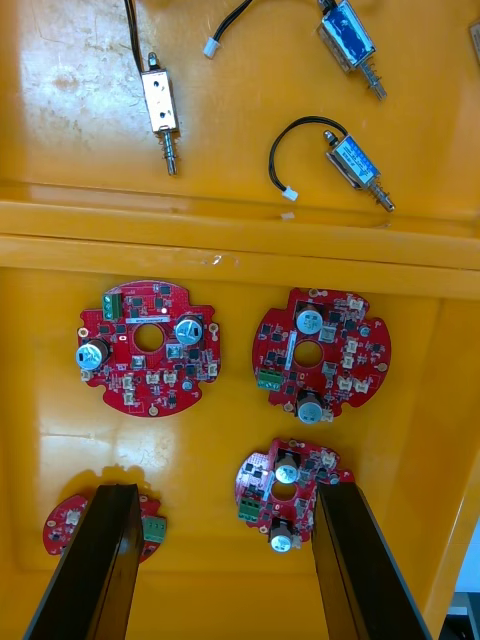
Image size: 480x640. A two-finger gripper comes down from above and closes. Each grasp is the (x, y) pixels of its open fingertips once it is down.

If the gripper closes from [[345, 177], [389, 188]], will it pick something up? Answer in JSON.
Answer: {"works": false, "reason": "finger_hits_object"}

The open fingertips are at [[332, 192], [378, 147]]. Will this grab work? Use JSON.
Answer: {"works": true}

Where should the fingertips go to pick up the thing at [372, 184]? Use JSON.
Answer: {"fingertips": [[334, 195], [381, 151]]}

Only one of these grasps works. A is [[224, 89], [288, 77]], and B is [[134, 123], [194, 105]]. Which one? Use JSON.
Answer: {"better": "B", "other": "misses"}

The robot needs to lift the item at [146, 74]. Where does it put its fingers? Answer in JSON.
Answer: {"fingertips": [[133, 124], [195, 111]]}

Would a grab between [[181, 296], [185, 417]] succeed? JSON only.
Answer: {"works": true}

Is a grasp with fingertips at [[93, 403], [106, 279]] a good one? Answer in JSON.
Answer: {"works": true}

